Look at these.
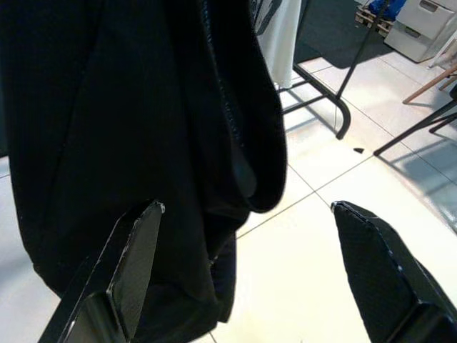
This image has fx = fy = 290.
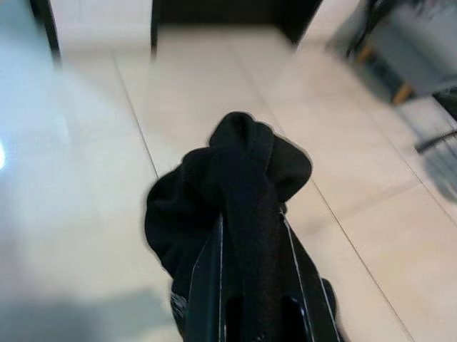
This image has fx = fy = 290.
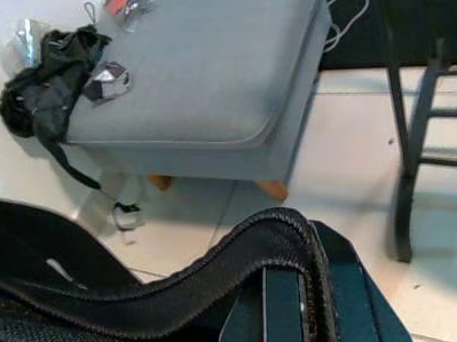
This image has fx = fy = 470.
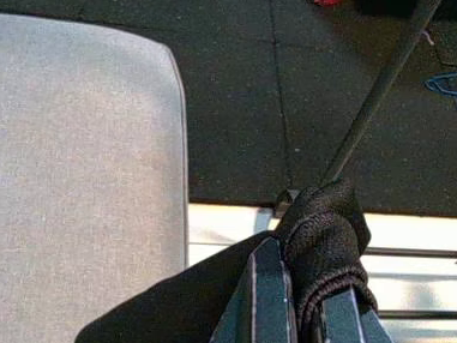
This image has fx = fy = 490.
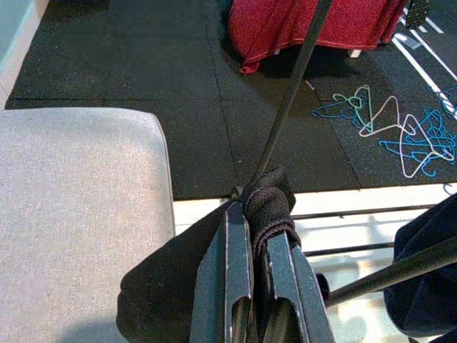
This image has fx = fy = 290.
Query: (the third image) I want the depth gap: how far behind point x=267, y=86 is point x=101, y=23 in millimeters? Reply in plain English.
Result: How much farther point x=101, y=23 is than point x=267, y=86 from the camera: 295 millimeters.
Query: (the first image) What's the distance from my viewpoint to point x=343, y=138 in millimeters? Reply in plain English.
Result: Point x=343, y=138 has a depth from the camera of 1099 millimeters.
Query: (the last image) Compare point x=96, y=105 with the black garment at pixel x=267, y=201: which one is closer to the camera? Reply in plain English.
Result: Between point x=96, y=105 and the black garment at pixel x=267, y=201, the one that comes first in depth is the black garment at pixel x=267, y=201.
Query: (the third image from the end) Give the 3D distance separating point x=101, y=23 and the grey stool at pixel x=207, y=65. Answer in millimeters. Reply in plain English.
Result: From point x=101, y=23 to the grey stool at pixel x=207, y=65 it is 369 millimeters.
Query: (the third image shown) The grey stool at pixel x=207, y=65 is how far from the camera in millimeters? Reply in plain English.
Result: The grey stool at pixel x=207, y=65 sits 840 millimeters from the camera.
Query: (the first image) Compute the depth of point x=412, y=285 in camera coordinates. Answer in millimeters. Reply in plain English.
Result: From the look of it, point x=412, y=285 is 67 millimeters from the camera.
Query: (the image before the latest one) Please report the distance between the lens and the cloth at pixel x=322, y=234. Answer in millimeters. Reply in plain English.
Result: The distance between the lens and the cloth at pixel x=322, y=234 is 90 millimeters.
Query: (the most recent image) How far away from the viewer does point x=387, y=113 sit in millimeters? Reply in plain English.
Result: Looking through the camera, point x=387, y=113 is about 1327 millimeters away.
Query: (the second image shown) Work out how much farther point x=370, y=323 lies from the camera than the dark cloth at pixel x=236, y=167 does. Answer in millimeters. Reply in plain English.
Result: The additional distance from the camera to point x=370, y=323, beyond the dark cloth at pixel x=236, y=167, is 801 millimeters.
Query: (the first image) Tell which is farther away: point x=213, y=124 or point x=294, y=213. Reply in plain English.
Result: Given point x=213, y=124 and point x=294, y=213, the farther one from the lens is point x=294, y=213.
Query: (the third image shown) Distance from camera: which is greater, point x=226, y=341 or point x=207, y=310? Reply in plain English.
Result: Out of point x=226, y=341 and point x=207, y=310, the one further from the camera is point x=207, y=310.
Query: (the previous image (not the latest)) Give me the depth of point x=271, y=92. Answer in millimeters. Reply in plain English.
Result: The distance between the lens and point x=271, y=92 is 1086 millimeters.
